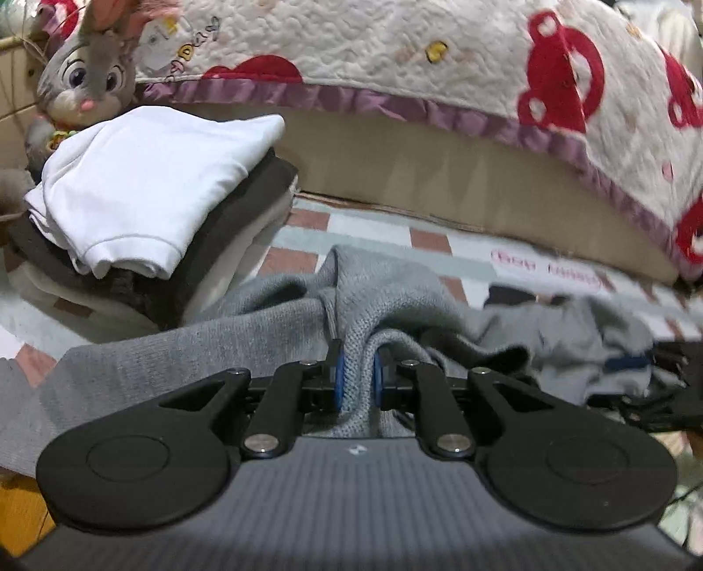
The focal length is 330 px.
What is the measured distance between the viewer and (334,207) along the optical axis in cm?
58.4

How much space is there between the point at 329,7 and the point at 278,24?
9.2 cm

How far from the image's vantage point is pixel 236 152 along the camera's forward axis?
323 millimetres

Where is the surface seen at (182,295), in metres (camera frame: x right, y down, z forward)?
(-0.144, 0.010, 0.248)

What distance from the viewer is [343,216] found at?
561 mm

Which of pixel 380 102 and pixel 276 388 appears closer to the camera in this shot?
pixel 276 388

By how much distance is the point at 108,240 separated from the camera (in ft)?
0.661

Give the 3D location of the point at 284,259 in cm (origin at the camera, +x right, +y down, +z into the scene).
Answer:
(-9.1, -3.1, 41.7)

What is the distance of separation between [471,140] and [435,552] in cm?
60.0

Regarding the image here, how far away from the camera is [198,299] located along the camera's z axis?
0.270 metres

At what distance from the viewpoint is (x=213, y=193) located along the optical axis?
272 mm

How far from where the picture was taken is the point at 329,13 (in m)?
0.416

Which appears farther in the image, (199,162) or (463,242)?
(463,242)

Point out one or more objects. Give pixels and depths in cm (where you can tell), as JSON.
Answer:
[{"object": "checked sheet", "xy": [387, 229], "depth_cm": 55.6}, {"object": "grey knit sweater", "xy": [246, 352]}]

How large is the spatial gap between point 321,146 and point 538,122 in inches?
15.82

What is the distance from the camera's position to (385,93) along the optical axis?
483mm

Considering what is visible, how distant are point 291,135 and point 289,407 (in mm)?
571

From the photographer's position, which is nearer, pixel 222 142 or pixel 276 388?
pixel 276 388
